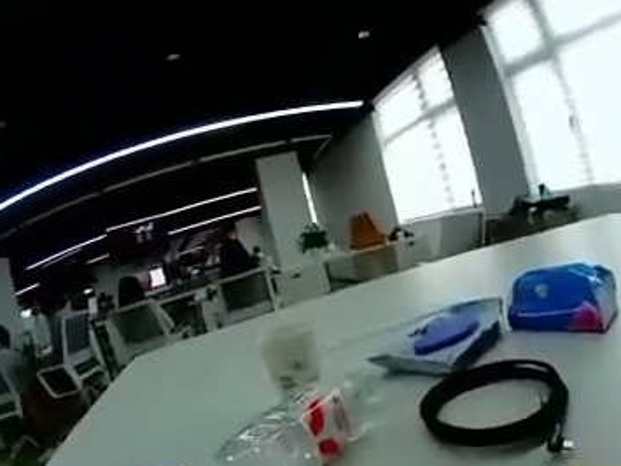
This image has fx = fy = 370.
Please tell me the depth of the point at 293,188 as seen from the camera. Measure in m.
5.85
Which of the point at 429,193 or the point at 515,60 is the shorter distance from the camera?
point at 515,60
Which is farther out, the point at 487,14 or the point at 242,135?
point at 242,135
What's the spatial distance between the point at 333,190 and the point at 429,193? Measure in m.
1.87
